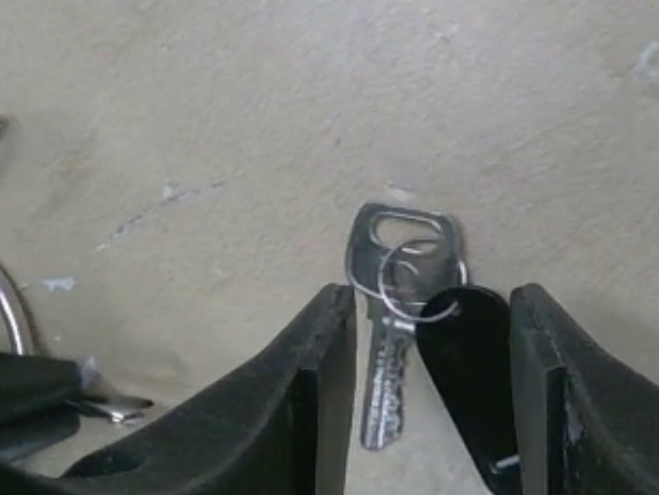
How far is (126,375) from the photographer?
0.205 metres

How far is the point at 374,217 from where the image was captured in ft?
0.584

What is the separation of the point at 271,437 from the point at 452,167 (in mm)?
99

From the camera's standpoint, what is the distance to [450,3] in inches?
6.64

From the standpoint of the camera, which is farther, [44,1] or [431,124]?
[44,1]

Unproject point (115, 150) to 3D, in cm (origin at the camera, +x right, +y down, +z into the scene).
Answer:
(-4.8, -2.2, 20.0)

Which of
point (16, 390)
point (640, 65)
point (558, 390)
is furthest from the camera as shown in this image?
point (16, 390)

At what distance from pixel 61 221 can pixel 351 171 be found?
0.240ft

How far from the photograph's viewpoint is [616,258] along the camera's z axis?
16.1 centimetres

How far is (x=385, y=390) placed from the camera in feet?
0.594

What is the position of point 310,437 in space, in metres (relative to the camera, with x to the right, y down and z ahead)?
(-0.002, 0.021, 0.094)

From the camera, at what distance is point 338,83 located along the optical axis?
179 millimetres

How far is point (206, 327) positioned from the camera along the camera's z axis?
19.6 cm

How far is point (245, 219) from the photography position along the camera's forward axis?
0.190m

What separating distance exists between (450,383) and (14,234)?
0.112m

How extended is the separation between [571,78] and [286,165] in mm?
63

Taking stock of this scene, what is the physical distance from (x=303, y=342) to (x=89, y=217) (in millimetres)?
106

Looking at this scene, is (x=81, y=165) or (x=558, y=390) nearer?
(x=558, y=390)

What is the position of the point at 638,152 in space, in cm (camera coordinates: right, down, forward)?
(6.0, -1.8, 15.8)

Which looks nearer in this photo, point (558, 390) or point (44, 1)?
point (558, 390)

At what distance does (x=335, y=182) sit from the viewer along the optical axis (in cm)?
18.1

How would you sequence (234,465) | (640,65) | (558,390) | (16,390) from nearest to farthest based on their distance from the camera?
(234,465) → (558,390) → (640,65) → (16,390)

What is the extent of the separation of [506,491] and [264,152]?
0.087 meters
